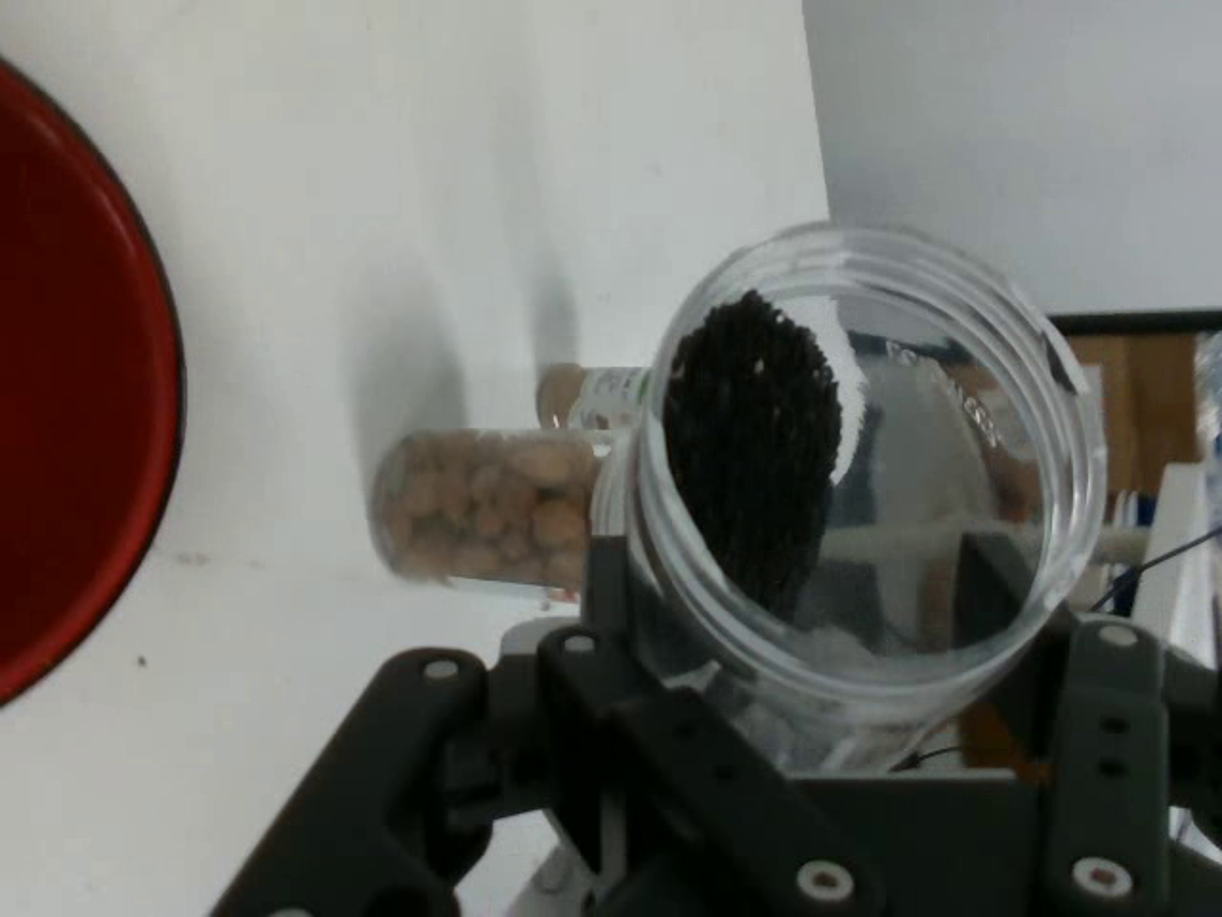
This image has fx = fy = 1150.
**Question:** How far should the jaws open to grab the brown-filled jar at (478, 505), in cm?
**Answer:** Best guess: 5.5 cm.

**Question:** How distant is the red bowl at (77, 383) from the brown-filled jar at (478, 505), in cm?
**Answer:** About 15.1 cm.

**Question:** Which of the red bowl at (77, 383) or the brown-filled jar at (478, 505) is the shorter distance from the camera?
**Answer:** Going with the red bowl.

